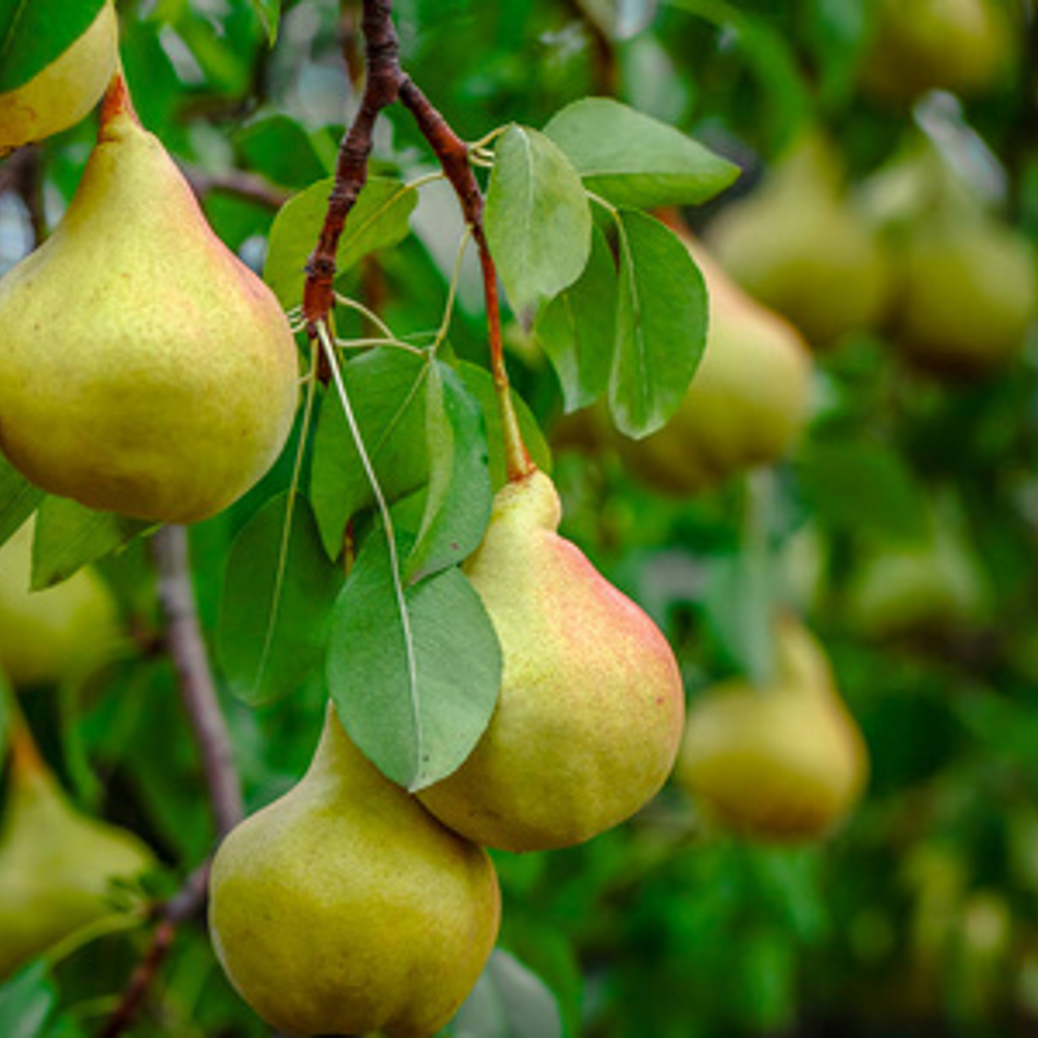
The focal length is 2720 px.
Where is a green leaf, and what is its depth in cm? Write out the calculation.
Position in the image: (413, 669)
Opposite edges: (385, 538), (430, 783)
Apparent span = √((430 − 385)² + (783 − 538)²) = 249 px
Actual span ≈ 5.6 cm
Distance = focal length × actual span ÷ apparent span = 2720 × 5.6 ÷ 249 = 61.2 cm
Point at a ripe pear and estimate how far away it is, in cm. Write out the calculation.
Position in the image: (136, 347)
Opposite edges: (115, 81), (167, 520)
Apparent span = √((167 − 115)² + (520 − 81)²) = 442 px
Actual span ≈ 9.5 cm
Distance = focal length × actual span ÷ apparent span = 2720 × 9.5 ÷ 442 = 58.5 cm
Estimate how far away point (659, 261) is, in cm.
67.2
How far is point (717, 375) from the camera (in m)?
1.130
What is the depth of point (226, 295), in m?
0.592
